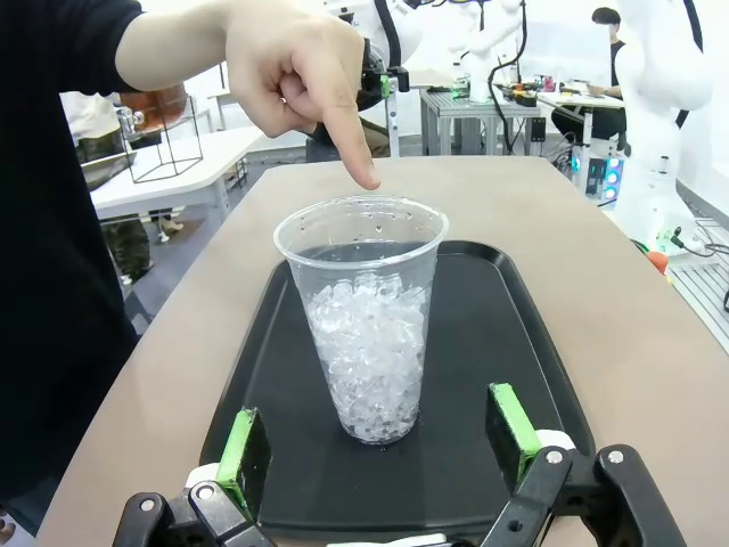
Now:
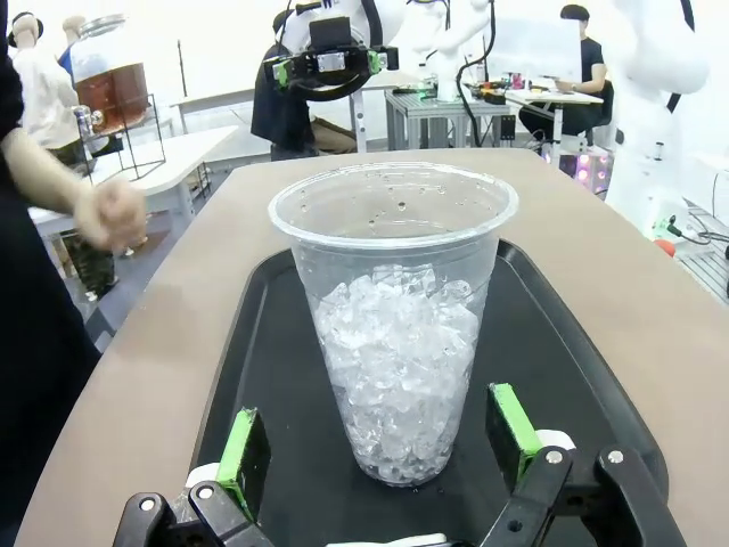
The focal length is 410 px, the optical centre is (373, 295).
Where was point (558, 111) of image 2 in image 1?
[588, 114]
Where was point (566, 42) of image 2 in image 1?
[597, 46]
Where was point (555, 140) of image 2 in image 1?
[584, 144]
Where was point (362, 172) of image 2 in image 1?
[349, 203]
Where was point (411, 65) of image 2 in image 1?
[445, 64]
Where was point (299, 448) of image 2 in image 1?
[298, 411]
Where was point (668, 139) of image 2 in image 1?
[673, 153]
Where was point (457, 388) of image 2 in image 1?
[412, 368]
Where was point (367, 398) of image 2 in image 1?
[341, 369]
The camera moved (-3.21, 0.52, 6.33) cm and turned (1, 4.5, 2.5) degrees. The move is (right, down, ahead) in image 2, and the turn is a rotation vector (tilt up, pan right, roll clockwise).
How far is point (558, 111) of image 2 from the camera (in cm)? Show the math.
Match in image 1: (588, 114)
Lens distortion: too large to triangulate
Depth by eye: about 216.8 cm
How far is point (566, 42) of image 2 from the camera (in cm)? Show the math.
Match in image 1: (597, 46)
Lens distortion: too large to triangulate
Depth by eye: about 182.0 cm
